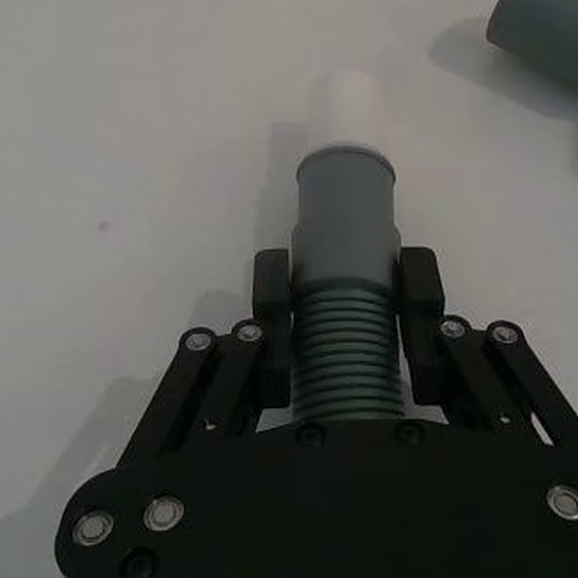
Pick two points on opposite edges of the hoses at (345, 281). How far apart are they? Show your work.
Physical size ≈ 2.2 cm
Edges: (293, 283), (395, 281)
Size in pixels = √((395 - 293)² + (283 - 281)²) = 102 px
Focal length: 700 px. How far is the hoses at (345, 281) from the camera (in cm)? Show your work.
Depth = focal length · physical size / size in pixels = 700 · 2.2 / 102 = 15.1 cm
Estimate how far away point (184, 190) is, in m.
0.195
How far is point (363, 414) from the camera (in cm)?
13.3
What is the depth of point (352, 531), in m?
0.087
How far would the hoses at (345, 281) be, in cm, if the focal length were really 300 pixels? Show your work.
Depth = focal length · physical size / size in pixels = 300 · 2.2 / 102 = 6.5 cm
